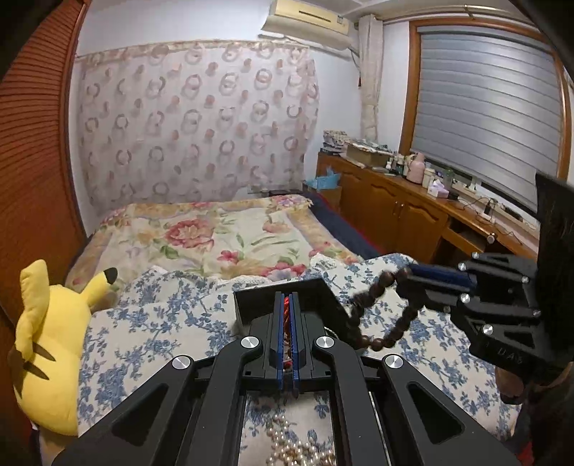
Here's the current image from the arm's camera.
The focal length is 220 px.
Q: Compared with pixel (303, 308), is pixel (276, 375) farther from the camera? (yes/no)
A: no
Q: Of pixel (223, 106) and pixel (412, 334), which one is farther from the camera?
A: pixel (223, 106)
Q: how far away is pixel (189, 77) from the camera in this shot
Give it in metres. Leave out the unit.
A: 1.325
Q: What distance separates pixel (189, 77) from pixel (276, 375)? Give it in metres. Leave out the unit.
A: 2.081
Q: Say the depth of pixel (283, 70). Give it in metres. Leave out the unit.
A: 1.580
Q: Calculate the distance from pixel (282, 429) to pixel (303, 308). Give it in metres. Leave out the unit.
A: 0.182
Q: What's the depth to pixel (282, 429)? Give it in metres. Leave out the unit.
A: 0.174
